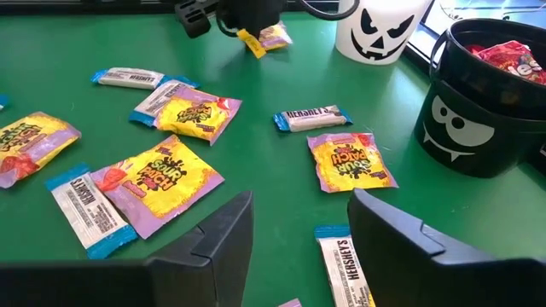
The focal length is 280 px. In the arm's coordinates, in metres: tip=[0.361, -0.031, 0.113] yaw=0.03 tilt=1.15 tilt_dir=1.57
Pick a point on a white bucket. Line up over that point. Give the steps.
White bucket: at (376, 30)
Going straight down, the gripper lands at: (280, 302)
Error right in the picture ~ 0.136 m
Error up in the picture ~ 0.351 m
Picture right, in the arm's axes = (cos(yaw), sin(yaw)) = (cos(0.03), sin(0.03)) = (1.000, 0.030)
Picture up, in the arm's axes = (-sin(yaw), cos(yaw)) = (-0.030, 1.000)
Move = error right * picture right + error up * picture up = 0.136 * (1.000, 0.030) + 0.351 * (-0.030, 1.000) = (0.125, 0.355) m
New position = tip + move = (0.361, -0.031) + (0.125, 0.355) = (0.486, 0.324) m
Length of the move = sqrt(0.125**2 + 0.355**2) = 0.376 m
Already lined up (within 0.02 m)? 0.376 >= 0.02, so no
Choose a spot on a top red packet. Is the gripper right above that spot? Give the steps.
Top red packet: at (508, 55)
Going straight down, the gripper lands at: (280, 302)
Error right in the picture ~ 0.208 m
Error up in the picture ~ 0.187 m
Picture right, in the arm's axes = (cos(yaw), sin(yaw)) = (cos(0.03), sin(0.03)) = (1.000, 0.030)
Picture up, in the arm's axes = (-sin(yaw), cos(yaw)) = (-0.030, 1.000)
Move = error right * picture right + error up * picture up = 0.208 * (1.000, 0.030) + 0.187 * (-0.030, 1.000) = (0.202, 0.193) m
New position = tip + move = (0.361, -0.031) + (0.202, 0.193) = (0.563, 0.162) m
Length of the move = sqrt(0.202**2 + 0.193**2) = 0.279 m
Lined up (within 0.02 m)? 0.279 >= 0.02, so no
